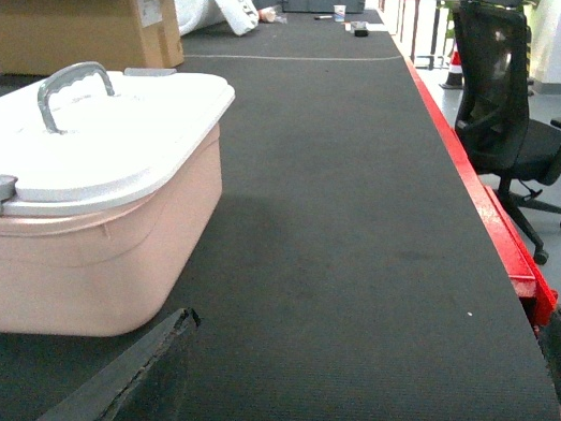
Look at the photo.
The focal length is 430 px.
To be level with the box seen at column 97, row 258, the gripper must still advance 18.0 centimetres.
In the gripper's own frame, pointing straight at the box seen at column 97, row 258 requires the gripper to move down.
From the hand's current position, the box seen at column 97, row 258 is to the left.
